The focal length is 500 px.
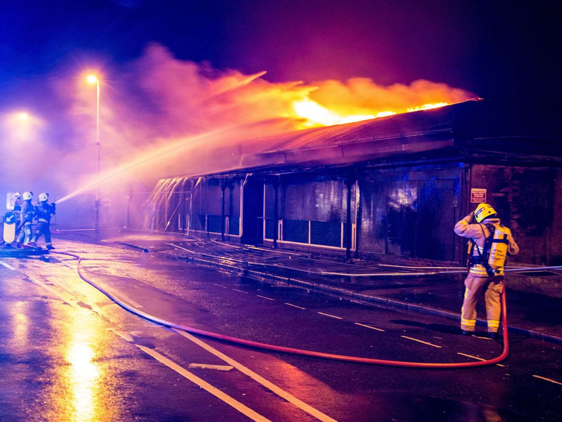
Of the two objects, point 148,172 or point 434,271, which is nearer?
point 434,271

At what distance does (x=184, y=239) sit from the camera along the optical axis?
26.1 meters

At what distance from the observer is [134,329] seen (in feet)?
25.4

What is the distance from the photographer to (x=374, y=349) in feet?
23.3

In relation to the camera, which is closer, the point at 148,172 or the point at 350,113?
the point at 350,113

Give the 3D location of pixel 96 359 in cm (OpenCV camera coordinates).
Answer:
(-230, 185, 616)

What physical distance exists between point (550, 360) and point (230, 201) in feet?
63.3

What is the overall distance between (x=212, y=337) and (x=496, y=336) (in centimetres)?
449

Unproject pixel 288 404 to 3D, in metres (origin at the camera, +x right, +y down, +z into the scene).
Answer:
(0.07, 1.91, 4.89)

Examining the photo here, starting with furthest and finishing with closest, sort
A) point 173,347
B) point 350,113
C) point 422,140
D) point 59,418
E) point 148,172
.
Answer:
1. point 148,172
2. point 350,113
3. point 422,140
4. point 173,347
5. point 59,418

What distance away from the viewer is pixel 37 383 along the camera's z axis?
525cm

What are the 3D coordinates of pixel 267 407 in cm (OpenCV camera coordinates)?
(-13, 190, 480)

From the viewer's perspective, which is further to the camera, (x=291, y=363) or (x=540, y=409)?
(x=291, y=363)

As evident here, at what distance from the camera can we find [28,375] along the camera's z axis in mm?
5527

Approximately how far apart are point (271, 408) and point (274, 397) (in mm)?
314

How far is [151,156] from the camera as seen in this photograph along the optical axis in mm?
45354

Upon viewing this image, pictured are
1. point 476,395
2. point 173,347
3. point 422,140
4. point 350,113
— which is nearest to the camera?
point 476,395

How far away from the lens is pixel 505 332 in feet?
24.0

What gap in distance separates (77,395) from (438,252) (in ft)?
39.3

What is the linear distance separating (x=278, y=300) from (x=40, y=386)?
620 cm

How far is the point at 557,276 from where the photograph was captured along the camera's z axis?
11.1 m

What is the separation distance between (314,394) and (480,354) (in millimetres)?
3064

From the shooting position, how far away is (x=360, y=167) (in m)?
17.1
